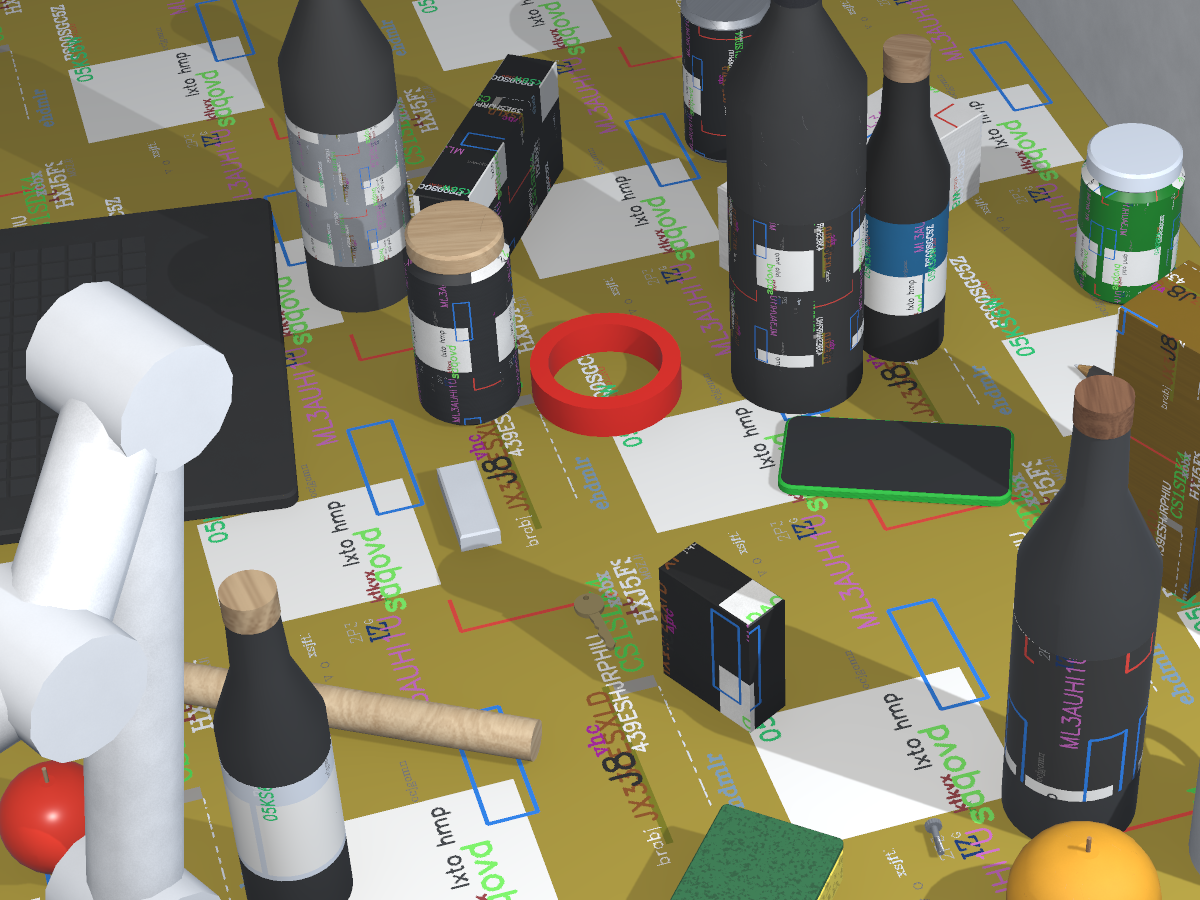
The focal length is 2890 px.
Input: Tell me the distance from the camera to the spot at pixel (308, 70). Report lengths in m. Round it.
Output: About 1.9 meters from the camera.
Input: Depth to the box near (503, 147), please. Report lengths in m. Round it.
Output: About 2.0 meters from the camera.
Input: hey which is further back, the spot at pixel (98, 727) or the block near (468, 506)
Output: The block near (468, 506) is further.
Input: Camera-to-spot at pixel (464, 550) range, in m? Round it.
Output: Estimated at 1.8 meters.
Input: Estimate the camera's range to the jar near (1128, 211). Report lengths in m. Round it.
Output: The depth is 1.9 meters.
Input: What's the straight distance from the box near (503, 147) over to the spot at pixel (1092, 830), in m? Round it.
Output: They're about 0.7 meters apart.
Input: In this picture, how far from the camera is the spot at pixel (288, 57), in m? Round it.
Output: Approximately 1.9 meters.
